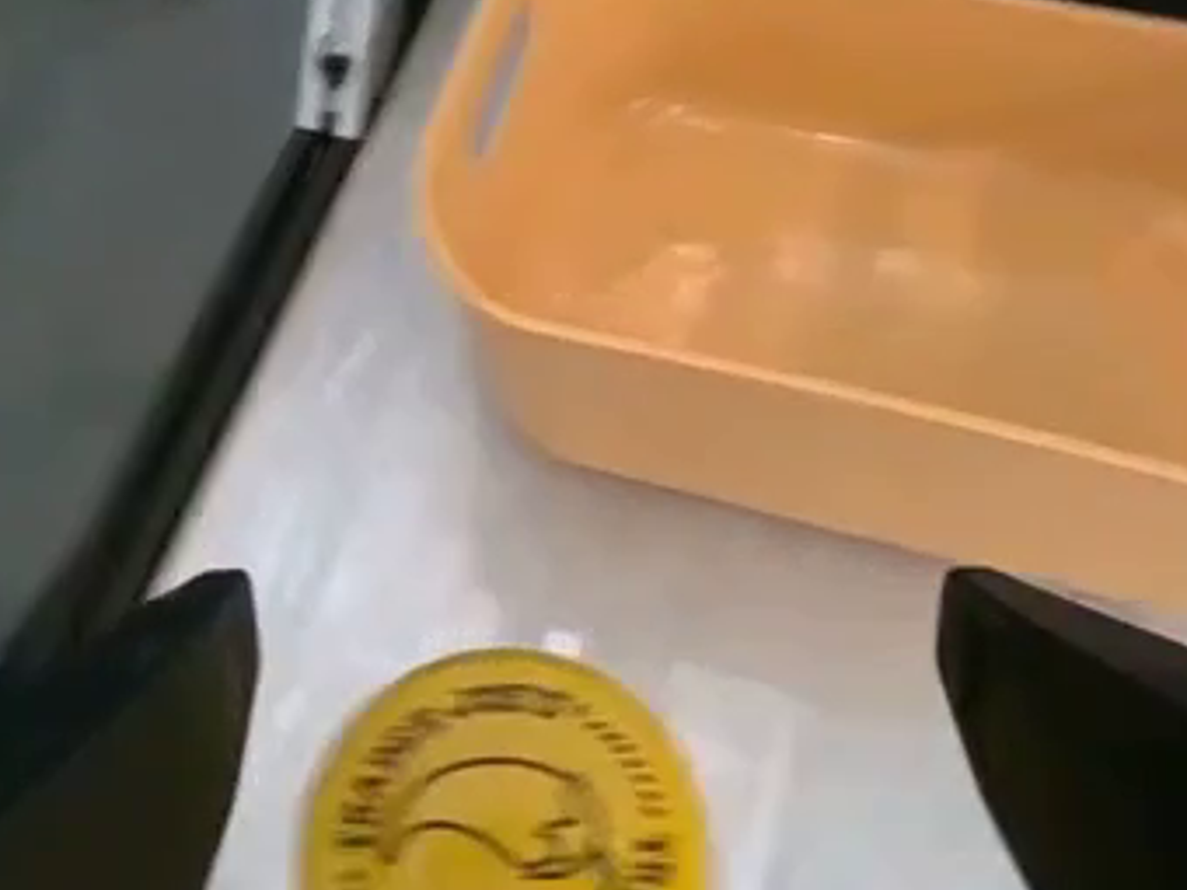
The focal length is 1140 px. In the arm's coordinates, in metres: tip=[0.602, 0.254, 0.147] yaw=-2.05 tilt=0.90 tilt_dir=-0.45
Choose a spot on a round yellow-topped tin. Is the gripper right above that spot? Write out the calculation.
Round yellow-topped tin: at (500, 842)
Where the gripper would land: (601, 714)
Error right in the image ≈ -0.013 m
Error up in the image ≈ -0.015 m
Image right, in the arm's axes = (cos(yaw), sin(yaw)) = (cos(-2.05), sin(-2.05)) = (-0.461, -0.887)
Image up, in the arm's axes = (-sin(yaw), cos(yaw)) = (0.887, -0.461)
Move = error right × image right + error up × image up = -0.013 × (-0.461, -0.887) + (-0.015) × (0.887, -0.461) = (-0.007, 0.018) m
Target = tip + move = (0.602, 0.254) + (-0.007, 0.018) = (0.595, 0.272) m
Length of the move = √((-0.007)² + 0.018²) = 0.019 m
Lined up (within 0.02 m)? 0.019 < 0.02, so yes
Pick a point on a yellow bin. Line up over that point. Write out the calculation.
Yellow bin: at (972, 246)
Where the gripper would land: (601, 714)
Error right in the image ≈ 0.106 m
Error up in the image ≈ 0.152 m
Image right, in the arm's axes = (cos(yaw), sin(yaw)) = (cos(-2.05), sin(-2.05)) = (-0.461, -0.887)
Image up, in the arm's axes = (-sin(yaw), cos(yaw)) = (0.887, -0.461)
Move = error right × image right + error up × image up = 0.106 × (-0.461, -0.887) + 0.152 × (0.887, -0.461) = (0.086, -0.164) m
Target = tip + move = (0.602, 0.254) + (0.086, -0.164) = (0.688, 0.090) m
Length of the move = √(0.086² + (-0.164)²) = 0.185 m
Lined up to begin with (within 0.02 m)? 0.185 ≥ 0.02, so no
